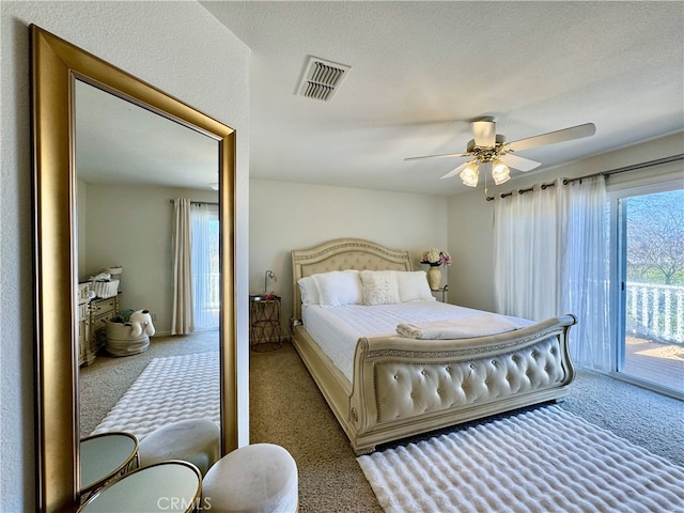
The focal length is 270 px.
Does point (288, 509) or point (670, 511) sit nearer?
point (288, 509)

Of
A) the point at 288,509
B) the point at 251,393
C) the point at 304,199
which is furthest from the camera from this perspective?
the point at 304,199

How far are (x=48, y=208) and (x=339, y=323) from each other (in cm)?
206

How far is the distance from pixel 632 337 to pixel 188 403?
390 centimetres

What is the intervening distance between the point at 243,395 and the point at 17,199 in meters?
1.09

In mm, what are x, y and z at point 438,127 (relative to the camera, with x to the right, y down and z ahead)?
(787, -1048, 2180)

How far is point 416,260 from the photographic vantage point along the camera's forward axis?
4711 millimetres

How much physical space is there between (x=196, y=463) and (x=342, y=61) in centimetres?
197

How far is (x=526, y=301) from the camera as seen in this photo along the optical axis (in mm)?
3430

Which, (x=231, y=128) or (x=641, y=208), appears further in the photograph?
(x=641, y=208)

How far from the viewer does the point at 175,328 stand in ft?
3.57

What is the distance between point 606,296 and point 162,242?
3859 mm

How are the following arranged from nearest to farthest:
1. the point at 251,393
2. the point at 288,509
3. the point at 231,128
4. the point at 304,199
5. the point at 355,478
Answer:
the point at 288,509
the point at 231,128
the point at 355,478
the point at 251,393
the point at 304,199

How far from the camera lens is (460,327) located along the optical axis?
6.52 feet

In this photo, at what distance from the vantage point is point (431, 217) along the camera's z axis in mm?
4820

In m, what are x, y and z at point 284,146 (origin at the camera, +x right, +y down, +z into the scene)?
(-0.56, -1.06, 2.60)

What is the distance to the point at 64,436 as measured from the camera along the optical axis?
70 centimetres

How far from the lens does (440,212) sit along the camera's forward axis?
4895mm

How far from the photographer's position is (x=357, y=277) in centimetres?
369

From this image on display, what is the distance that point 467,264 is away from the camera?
451 cm

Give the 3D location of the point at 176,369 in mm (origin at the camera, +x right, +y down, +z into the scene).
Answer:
(-689, 471, 1118)

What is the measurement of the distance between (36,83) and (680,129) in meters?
3.94

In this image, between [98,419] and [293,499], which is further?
[293,499]
